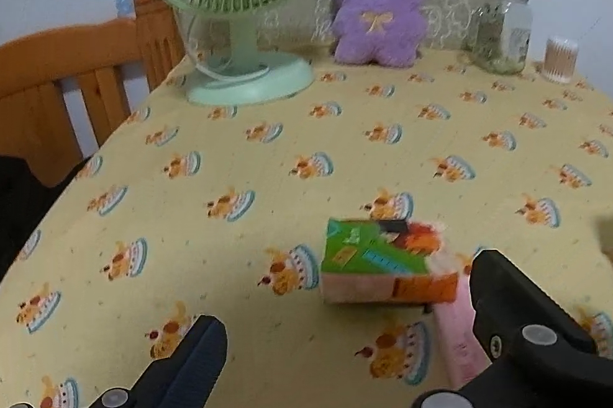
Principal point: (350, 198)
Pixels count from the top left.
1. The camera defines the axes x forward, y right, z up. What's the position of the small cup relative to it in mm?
(509, 327, 263)
